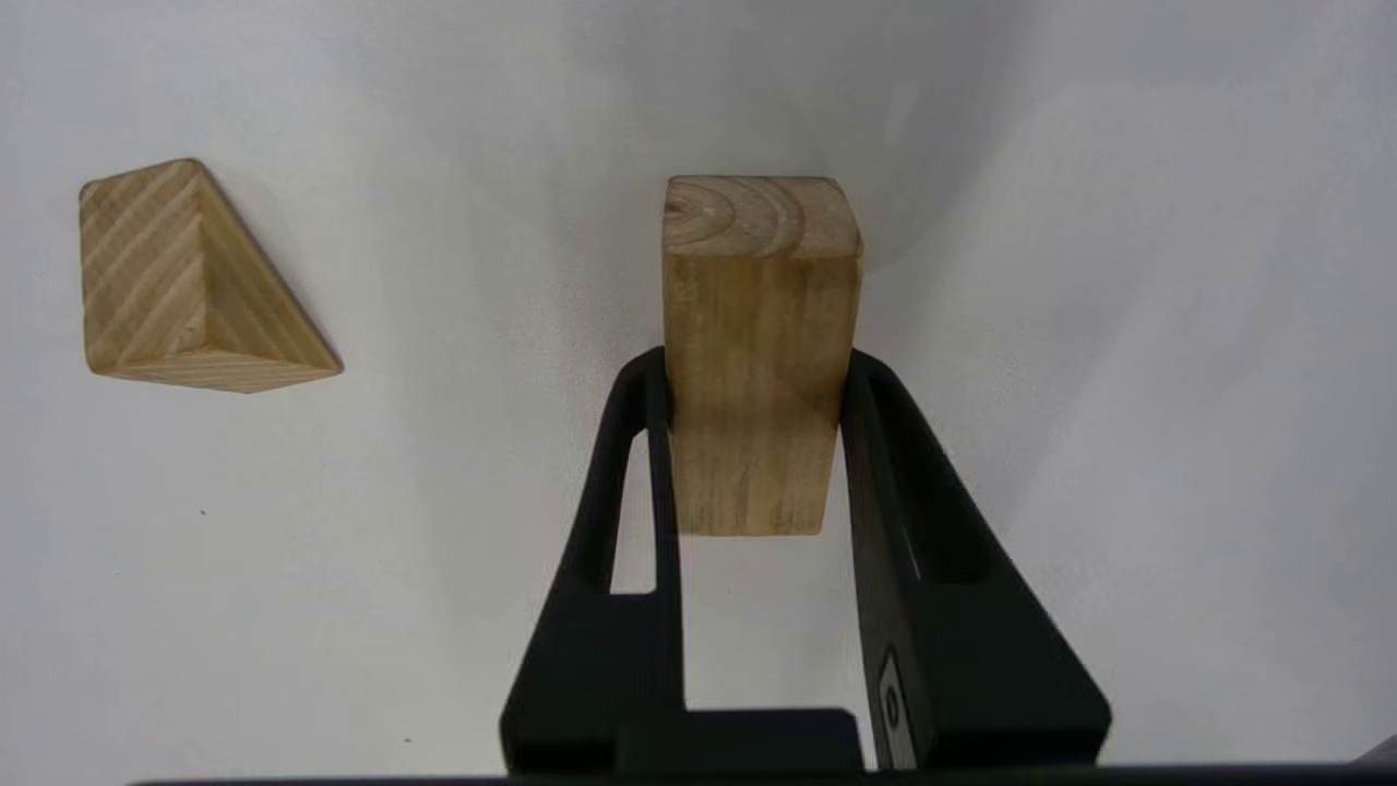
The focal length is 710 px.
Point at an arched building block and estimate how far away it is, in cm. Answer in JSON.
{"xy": [761, 283], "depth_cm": 10.0}
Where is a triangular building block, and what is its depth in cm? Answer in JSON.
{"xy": [186, 283], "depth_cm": 12.1}
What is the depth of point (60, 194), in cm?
12.8
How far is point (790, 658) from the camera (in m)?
0.221
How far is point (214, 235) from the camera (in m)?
0.125
